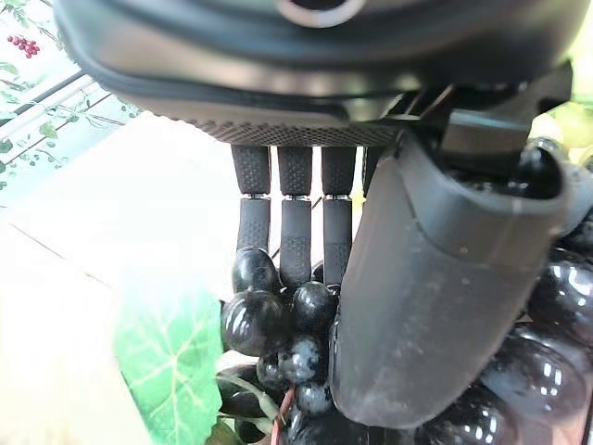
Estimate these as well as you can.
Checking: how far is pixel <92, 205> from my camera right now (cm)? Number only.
25.9
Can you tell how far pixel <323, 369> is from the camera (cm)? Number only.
8.5
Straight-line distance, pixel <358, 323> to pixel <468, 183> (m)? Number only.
0.040
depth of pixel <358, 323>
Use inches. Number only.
2.8
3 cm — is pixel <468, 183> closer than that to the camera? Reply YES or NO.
NO.
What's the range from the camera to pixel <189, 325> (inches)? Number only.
4.3
